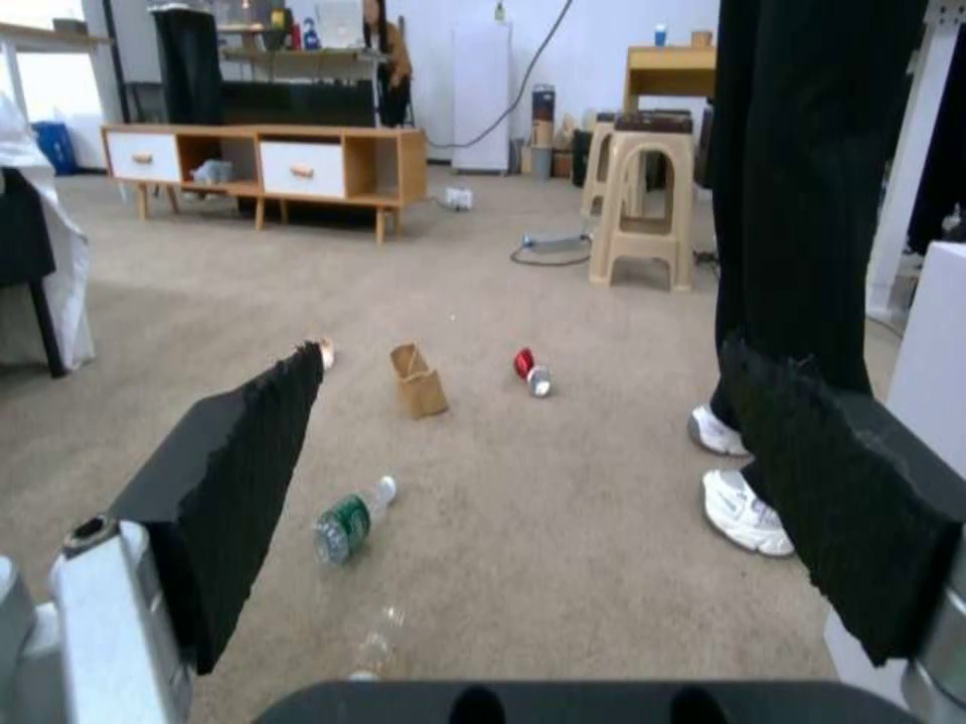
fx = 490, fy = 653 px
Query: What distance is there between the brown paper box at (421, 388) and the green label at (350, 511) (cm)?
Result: 35.3 centimeters.
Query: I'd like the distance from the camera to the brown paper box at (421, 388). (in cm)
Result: 105.4 centimeters.
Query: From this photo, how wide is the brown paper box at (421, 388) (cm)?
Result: 8.4 centimeters.
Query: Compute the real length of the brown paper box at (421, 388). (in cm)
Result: 16.8 centimeters.
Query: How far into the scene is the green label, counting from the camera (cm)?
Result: 73.0 centimeters.
